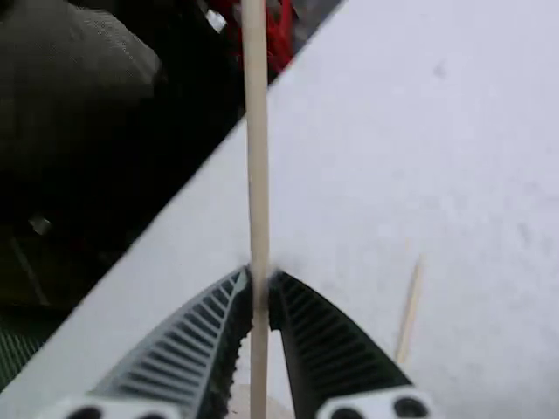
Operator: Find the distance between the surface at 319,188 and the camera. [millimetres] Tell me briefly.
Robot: Relative to the camera, the surface at 319,188 sits at a depth of 402 millimetres.
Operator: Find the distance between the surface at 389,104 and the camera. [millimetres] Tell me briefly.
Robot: Relative to the camera, the surface at 389,104 sits at a depth of 410 millimetres.
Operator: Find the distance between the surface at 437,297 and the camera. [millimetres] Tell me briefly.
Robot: Relative to the camera, the surface at 437,297 sits at a depth of 337 millimetres.
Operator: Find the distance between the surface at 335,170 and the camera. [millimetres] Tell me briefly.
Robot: Relative to the camera, the surface at 335,170 sits at a depth of 403 millimetres.
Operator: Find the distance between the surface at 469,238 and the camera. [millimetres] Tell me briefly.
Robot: Relative to the camera, the surface at 469,238 sits at a depth of 344 millimetres.
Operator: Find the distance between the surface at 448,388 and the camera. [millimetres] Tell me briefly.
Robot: Relative to the camera, the surface at 448,388 sits at a depth of 312 millimetres.
